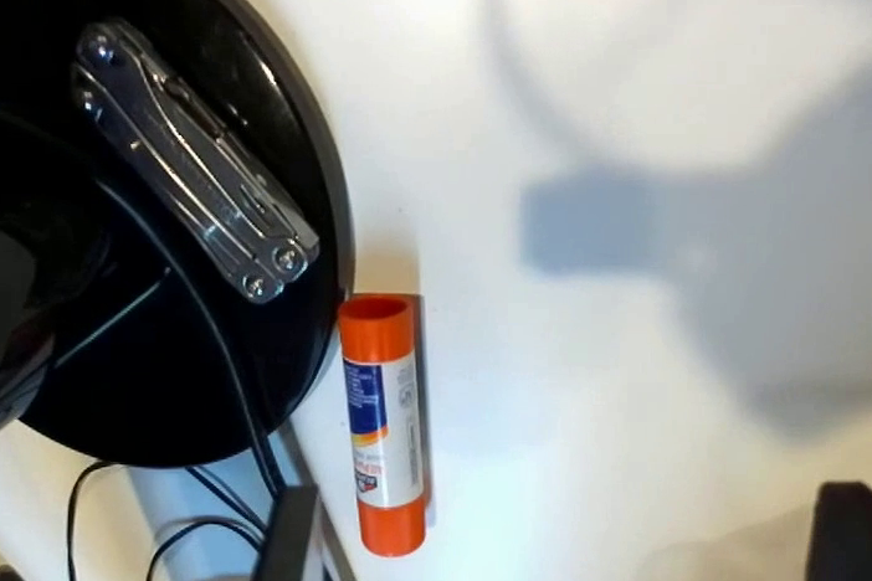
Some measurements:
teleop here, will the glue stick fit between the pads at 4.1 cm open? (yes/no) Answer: Yes
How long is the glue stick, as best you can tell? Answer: 10.4 cm
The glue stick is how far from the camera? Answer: 31.8 cm
